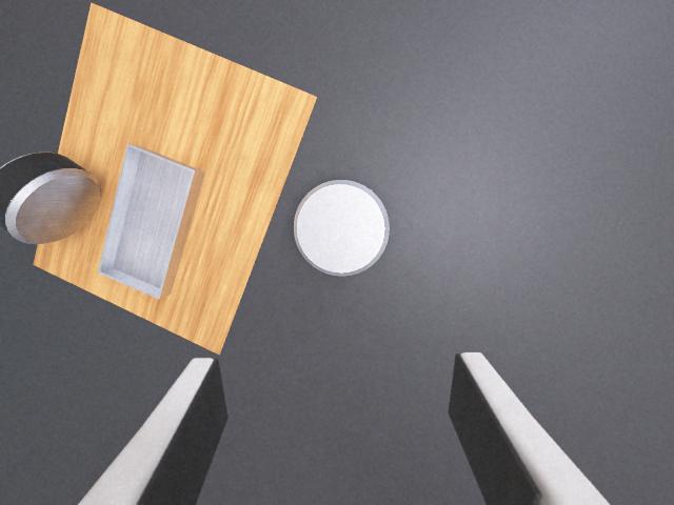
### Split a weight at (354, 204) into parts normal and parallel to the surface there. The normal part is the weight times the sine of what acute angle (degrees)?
90

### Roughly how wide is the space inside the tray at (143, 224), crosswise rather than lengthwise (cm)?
6.8

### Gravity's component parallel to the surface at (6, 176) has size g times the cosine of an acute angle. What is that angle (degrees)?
62

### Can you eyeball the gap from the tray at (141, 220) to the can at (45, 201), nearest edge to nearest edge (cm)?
2.2

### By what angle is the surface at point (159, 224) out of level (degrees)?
0

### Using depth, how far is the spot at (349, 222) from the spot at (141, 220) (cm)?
22.5

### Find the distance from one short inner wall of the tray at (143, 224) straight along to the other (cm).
13.4

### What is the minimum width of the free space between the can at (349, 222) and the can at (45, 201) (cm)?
20.5

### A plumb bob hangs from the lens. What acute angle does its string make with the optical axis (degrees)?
12

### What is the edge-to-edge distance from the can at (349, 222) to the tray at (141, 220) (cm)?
10.8

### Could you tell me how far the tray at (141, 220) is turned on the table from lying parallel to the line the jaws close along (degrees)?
68

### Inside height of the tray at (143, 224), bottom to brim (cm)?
1.6

